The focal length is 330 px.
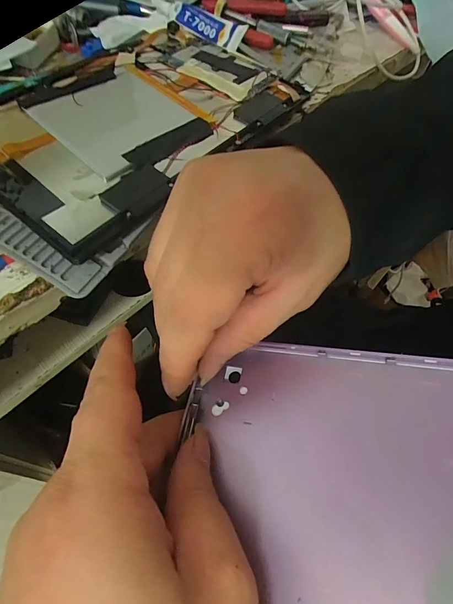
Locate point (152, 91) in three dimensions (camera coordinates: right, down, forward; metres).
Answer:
(-0.056, -0.161, 0.255)

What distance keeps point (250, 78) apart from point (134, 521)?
30.9 cm

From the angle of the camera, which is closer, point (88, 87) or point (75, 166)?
point (75, 166)

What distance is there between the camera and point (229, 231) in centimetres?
11.2

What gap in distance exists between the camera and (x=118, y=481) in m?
0.09

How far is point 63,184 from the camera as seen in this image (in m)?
0.20

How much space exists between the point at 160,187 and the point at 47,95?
128 mm

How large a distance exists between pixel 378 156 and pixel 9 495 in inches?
20.69

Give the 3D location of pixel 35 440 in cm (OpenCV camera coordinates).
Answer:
(-27.3, 19.8, 47.7)

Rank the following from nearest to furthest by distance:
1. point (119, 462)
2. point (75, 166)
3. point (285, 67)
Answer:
point (119, 462) → point (75, 166) → point (285, 67)

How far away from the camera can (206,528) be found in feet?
0.35

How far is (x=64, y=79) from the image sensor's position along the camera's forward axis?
0.26m

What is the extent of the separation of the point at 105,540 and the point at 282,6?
47.4cm

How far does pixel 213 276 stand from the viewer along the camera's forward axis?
0.371ft

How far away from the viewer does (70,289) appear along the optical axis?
0.18 metres

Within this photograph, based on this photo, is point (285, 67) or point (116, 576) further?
point (285, 67)

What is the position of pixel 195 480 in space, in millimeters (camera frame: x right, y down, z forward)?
(-12, 69, 129)

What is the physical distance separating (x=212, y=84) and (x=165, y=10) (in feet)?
0.48

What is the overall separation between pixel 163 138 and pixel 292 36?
0.23 meters

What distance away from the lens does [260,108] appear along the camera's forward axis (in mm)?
257

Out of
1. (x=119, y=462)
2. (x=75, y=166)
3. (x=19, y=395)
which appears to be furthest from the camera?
(x=19, y=395)

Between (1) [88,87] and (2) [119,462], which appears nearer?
(2) [119,462]

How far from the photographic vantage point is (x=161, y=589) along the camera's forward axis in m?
0.08
